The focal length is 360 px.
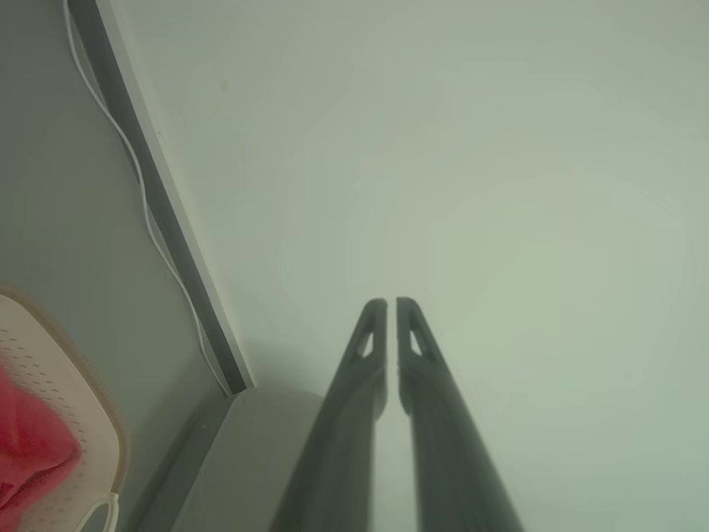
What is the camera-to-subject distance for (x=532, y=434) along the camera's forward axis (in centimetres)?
88.5

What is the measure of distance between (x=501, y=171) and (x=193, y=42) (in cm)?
53.5

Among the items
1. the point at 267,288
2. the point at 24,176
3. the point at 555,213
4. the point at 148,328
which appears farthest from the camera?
the point at 267,288

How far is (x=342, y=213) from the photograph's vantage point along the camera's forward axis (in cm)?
68.8

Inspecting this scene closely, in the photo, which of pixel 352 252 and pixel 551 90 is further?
pixel 352 252

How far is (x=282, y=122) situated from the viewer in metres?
0.63

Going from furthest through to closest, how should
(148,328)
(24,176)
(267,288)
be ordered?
1. (267,288)
2. (148,328)
3. (24,176)

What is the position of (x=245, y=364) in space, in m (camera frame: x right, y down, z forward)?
(-0.272, 0.251, 0.942)

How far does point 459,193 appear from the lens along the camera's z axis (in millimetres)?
628

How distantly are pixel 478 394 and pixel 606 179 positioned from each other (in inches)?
22.20

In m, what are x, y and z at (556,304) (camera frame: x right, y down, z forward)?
(0.417, 0.077, 0.694)

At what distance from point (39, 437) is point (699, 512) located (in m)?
1.60

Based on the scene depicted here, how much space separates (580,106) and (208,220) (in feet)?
2.27

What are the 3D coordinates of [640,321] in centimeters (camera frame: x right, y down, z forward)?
(59.9, 11.4, 67.4)

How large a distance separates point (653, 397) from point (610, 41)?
780mm

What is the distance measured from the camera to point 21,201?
514mm

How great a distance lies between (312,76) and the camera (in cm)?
58.6

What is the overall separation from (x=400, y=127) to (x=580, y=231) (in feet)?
1.22

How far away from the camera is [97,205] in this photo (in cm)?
62.9

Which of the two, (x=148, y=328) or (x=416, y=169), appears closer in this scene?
(x=416, y=169)

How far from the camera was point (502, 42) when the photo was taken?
0.51 m

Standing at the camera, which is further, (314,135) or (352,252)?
(352,252)

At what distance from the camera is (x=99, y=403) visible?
426 mm
